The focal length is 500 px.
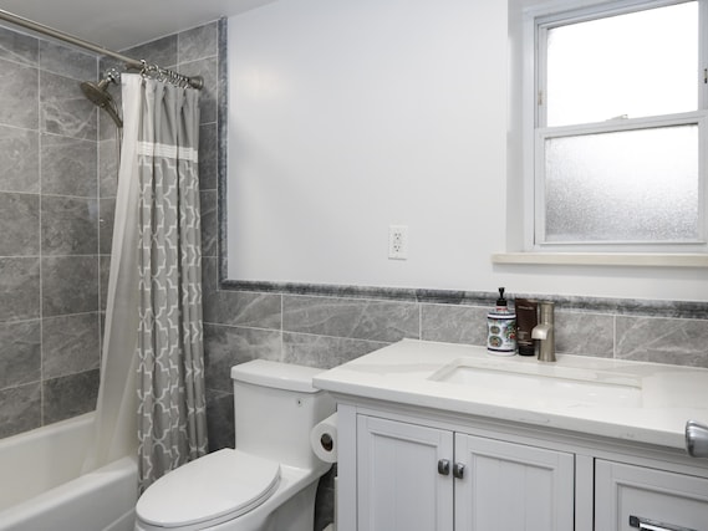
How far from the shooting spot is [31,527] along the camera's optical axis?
150cm

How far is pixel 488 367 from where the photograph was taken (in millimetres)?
1483

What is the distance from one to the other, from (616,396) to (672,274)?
40cm

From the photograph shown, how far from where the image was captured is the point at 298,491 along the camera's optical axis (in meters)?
1.71

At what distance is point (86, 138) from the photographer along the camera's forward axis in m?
2.46

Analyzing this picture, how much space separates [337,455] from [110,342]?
1.08 m

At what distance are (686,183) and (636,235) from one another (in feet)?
0.65

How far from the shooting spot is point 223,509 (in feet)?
4.71

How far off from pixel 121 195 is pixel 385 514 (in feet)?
4.74

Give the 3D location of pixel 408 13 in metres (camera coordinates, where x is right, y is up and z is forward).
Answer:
(0.19, 0.89, 1.77)

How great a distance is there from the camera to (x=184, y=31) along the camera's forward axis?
7.44ft

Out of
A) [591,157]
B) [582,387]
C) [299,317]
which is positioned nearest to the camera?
[582,387]

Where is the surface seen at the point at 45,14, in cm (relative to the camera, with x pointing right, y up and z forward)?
(-132, 107, 211)

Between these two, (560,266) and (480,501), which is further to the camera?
(560,266)

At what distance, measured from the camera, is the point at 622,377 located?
1.31 metres

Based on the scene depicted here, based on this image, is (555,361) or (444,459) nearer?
(444,459)

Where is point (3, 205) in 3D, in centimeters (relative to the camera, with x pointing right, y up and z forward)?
(-150, 26, 211)

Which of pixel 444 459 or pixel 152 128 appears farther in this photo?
pixel 152 128

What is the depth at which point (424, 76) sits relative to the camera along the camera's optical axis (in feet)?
5.70

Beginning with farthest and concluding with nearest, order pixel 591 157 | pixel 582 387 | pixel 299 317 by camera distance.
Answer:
1. pixel 299 317
2. pixel 591 157
3. pixel 582 387

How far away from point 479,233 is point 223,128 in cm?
122

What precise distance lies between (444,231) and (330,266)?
48cm

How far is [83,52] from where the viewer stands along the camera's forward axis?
2443 millimetres
